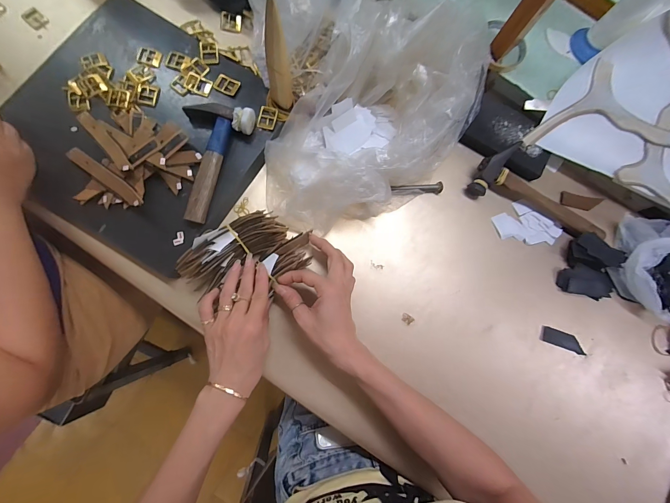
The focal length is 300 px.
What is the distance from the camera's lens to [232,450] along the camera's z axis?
99.6cm

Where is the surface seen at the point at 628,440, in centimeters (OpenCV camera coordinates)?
(41.4, 26.7, 42.2)

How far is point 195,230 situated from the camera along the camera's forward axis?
1.274ft

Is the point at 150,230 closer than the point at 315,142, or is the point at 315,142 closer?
the point at 150,230

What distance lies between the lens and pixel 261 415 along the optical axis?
3.384ft

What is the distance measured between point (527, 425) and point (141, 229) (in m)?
0.580

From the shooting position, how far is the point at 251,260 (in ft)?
1.246

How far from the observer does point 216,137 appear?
1.283ft

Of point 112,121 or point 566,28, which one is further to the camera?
point 566,28

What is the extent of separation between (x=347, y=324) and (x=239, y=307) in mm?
127

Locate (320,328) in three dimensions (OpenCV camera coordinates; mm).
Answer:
(-16, 88, 342)

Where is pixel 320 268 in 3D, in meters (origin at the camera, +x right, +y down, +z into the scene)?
(-0.020, 0.024, 0.420)

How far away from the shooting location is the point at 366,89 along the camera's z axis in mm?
410

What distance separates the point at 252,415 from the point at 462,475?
35.29 inches

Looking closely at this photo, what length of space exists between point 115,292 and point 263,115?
0.370 meters

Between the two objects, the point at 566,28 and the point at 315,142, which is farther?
the point at 566,28

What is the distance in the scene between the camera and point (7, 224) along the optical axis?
0.326 metres

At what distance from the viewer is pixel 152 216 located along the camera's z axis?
0.384m

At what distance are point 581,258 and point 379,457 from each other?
1.315ft

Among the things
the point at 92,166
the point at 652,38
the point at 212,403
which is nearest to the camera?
the point at 212,403

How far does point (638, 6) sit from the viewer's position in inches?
15.73

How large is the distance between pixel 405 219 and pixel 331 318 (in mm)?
193

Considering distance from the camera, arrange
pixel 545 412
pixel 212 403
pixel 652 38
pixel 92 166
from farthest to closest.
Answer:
pixel 652 38, pixel 545 412, pixel 92 166, pixel 212 403
